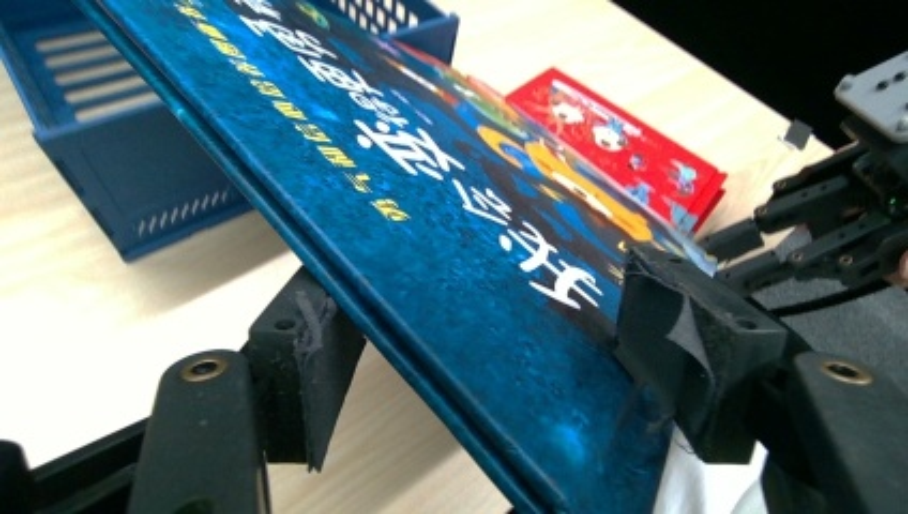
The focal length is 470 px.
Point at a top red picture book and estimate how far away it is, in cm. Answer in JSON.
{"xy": [667, 176], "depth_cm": 35.2}
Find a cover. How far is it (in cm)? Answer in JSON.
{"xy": [461, 230], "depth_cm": 12.2}
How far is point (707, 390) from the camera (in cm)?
7.4
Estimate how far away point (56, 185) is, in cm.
30.4
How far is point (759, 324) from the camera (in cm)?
7.1
